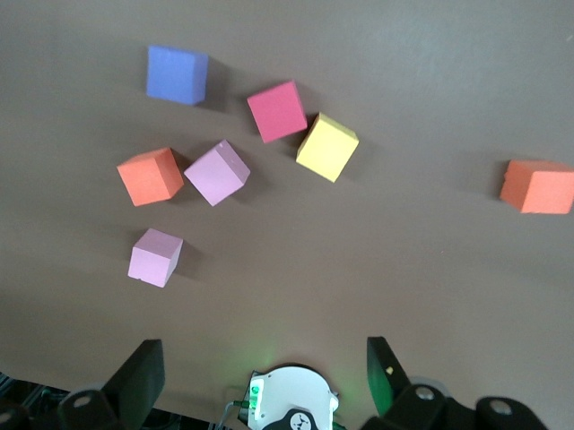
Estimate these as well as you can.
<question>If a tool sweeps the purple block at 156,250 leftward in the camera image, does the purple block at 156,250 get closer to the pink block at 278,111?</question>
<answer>no</answer>
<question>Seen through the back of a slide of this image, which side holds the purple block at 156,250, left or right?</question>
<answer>right</answer>
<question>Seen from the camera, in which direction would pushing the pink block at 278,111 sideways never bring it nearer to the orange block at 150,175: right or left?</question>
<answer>right</answer>
